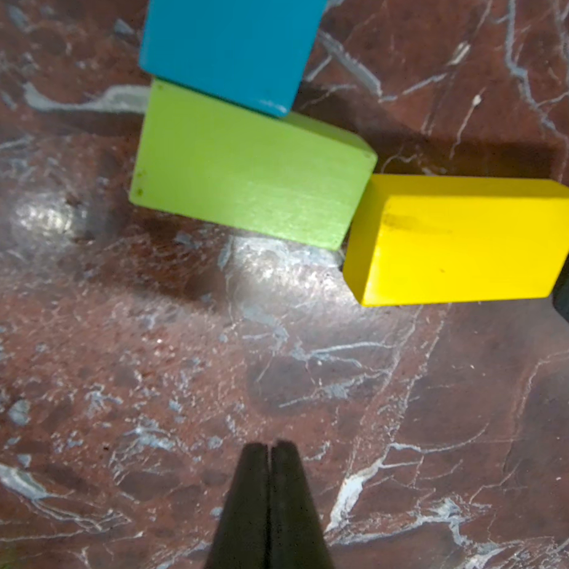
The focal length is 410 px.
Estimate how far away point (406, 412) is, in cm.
15.6
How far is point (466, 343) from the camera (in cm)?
14.6
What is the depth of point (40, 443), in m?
0.125
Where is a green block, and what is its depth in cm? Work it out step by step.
Pixel: (249, 175)
Edges: (139, 140), (362, 195)
Apparent size = √((362 - 139)² + (195 - 140)²) = 230 px
Actual size ≈ 4.9 cm
Depth = focal length · actual size / apparent size = 410 · 4.9 / 230 = 8.7 cm
